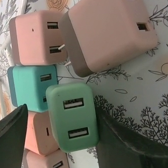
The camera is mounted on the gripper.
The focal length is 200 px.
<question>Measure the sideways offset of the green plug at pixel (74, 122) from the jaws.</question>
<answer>0.4 inches to the right.</answer>
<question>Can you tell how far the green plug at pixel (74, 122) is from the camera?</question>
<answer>Approx. 4.8 inches.</answer>
